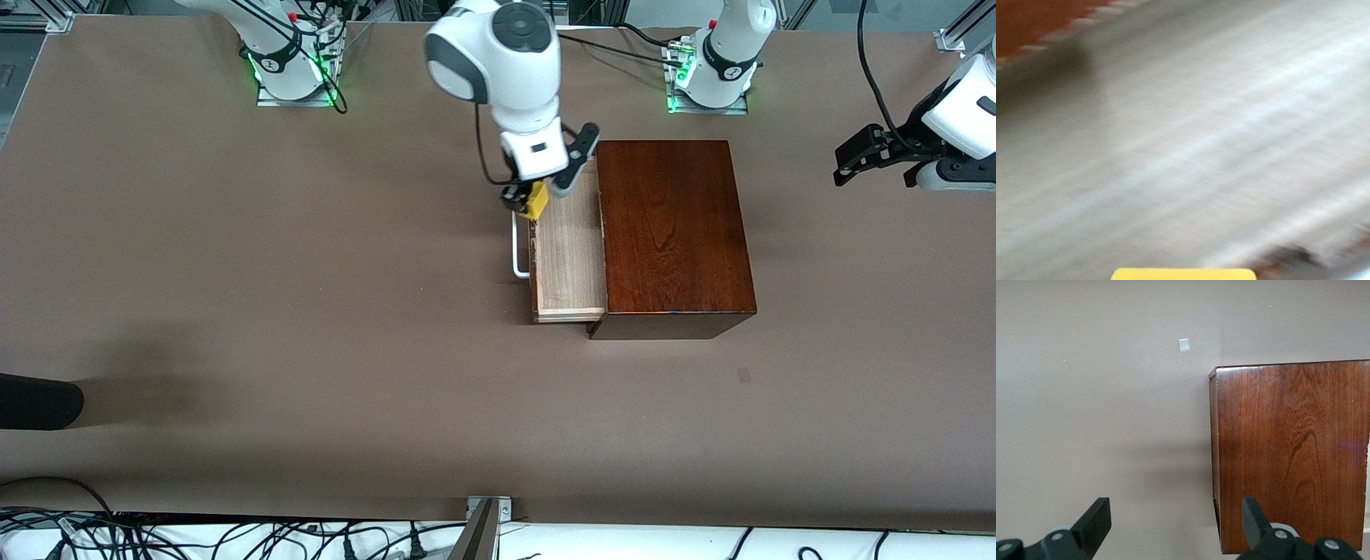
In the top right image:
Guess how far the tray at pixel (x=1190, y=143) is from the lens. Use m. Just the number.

0.314

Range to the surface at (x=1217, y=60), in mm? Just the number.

313

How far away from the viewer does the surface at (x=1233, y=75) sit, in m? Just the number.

0.312

